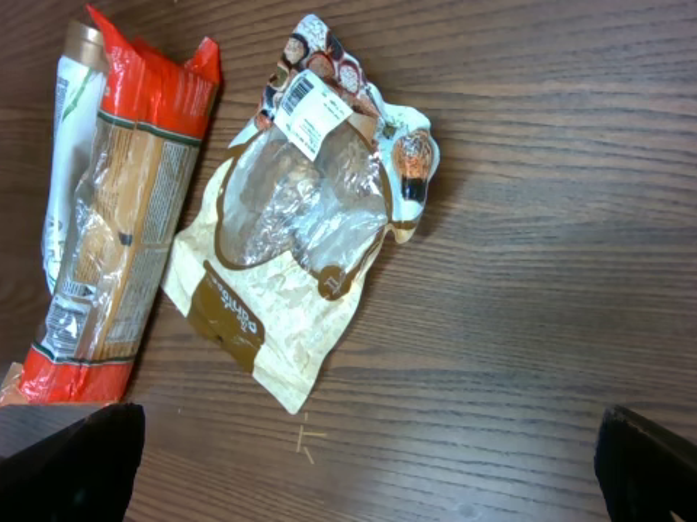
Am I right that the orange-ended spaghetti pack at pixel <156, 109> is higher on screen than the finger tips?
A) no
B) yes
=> B
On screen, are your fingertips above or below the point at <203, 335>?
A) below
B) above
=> A
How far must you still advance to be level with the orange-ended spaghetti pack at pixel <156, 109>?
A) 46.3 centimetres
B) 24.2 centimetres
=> B
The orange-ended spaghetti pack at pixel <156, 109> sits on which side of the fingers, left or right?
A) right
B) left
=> B
